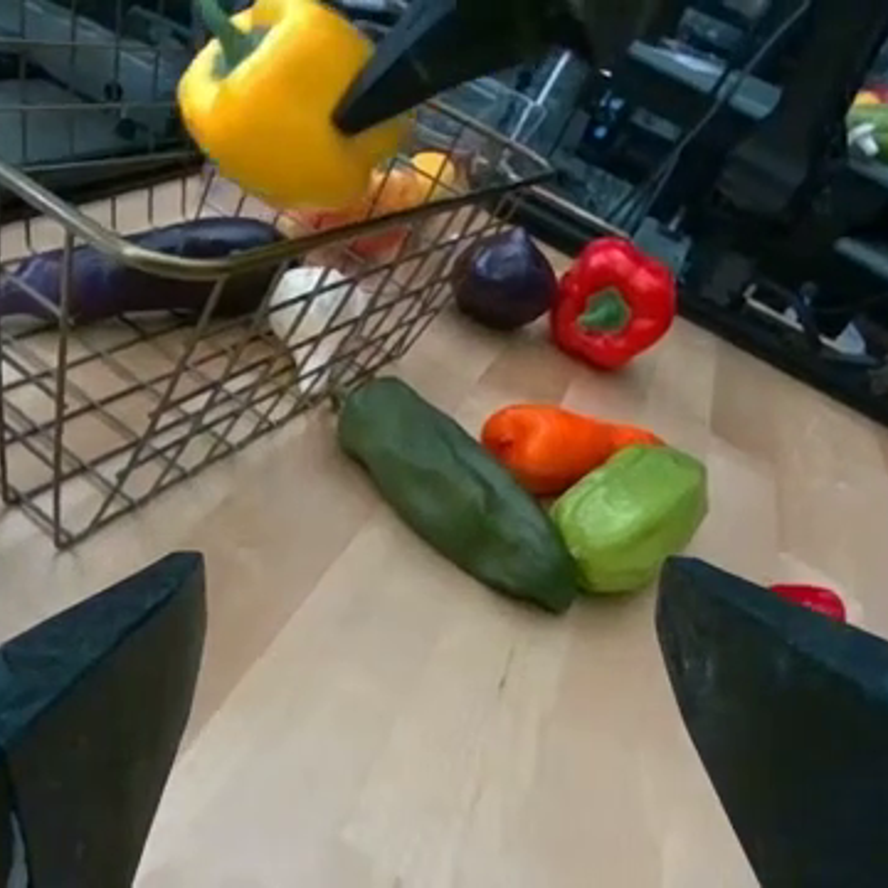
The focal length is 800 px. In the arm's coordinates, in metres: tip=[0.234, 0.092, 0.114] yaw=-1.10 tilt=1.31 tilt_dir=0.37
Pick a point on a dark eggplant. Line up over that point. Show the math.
Dark eggplant: at (504, 279)
Where the gripper would land: below the image
Offset right in the image: about 0.127 m
Offset up in the image: about 0.385 m
Image right, in the arm's axes = (cos(yaw), sin(yaw)) = (cos(-1.10), sin(-1.10)) = (0.454, -0.891)
Image up, in the arm's axes = (-sin(yaw), cos(yaw)) = (0.891, 0.454)
Move = offset right * image right + offset up * image up = 0.127 * (0.454, -0.891) + 0.385 * (0.891, 0.454) = (0.401, 0.062) m
Target = tip + move = (0.234, 0.092) + (0.401, 0.062) = (0.635, 0.154) m
Length of the move = sqrt(0.401^2 + 0.062^2) = 0.406 m
Already lined up (within 0.02 m)? 0.406 >= 0.02, so no
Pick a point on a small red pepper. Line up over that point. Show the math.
Small red pepper: at (615, 309)
Where the gripper would land: below the image
Offset right in the image: about 0.200 m
Offset up in the image: about 0.382 m
Image right, in the arm's axes = (cos(yaw), sin(yaw)) = (cos(-1.10), sin(-1.10)) = (0.454, -0.891)
Image up, in the arm's axes = (-sin(yaw), cos(yaw)) = (0.891, 0.454)
Move = offset right * image right + offset up * image up = 0.200 * (0.454, -0.891) + 0.382 * (0.891, 0.454) = (0.431, -0.005) m
Target = tip + move = (0.234, 0.092) + (0.431, -0.005) = (0.665, 0.087) m
Length of the move = sqrt(0.431^2 + (-0.005)^2) = 0.431 m
Already lined up (within 0.02 m)? 0.431 >= 0.02, so no
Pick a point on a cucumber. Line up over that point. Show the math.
Cucumber: at (445, 484)
Where the gripper would land: below the image
Offset right in the image: about 0.073 m
Offset up in the image: about 0.181 m
Image right, in the arm's axes = (cos(yaw), sin(yaw)) = (cos(-1.10), sin(-1.10)) = (0.454, -0.891)
Image up, in the arm's axes = (-sin(yaw), cos(yaw)) = (0.891, 0.454)
Move = offset right * image right + offset up * image up = 0.073 * (0.454, -0.891) + 0.181 * (0.891, 0.454) = (0.194, 0.017) m
Target = tip + move = (0.234, 0.092) + (0.194, 0.017) = (0.428, 0.109) m
Length of the move = sqrt(0.194^2 + 0.017^2) = 0.195 m
Already lined up (within 0.02 m)? 0.195 >= 0.02, so no
